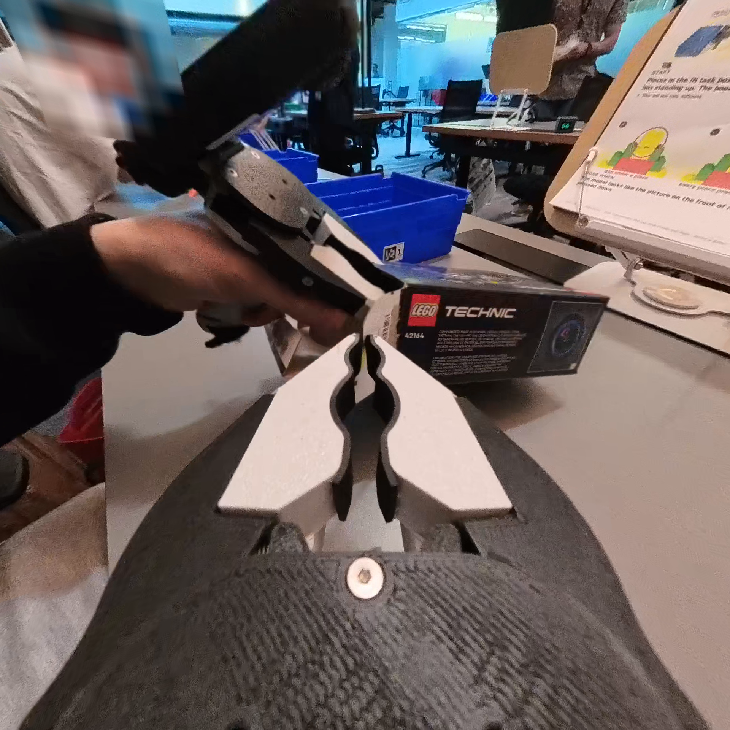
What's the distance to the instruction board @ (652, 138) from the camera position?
0.335 m
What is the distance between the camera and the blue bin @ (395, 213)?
0.443 m
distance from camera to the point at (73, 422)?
0.870 m
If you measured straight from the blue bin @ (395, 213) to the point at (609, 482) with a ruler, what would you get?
0.399 m
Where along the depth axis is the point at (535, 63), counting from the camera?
1.446 m
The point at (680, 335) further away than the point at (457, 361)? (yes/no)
Yes
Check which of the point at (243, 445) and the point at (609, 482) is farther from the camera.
The point at (609, 482)
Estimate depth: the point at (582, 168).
0.382 m
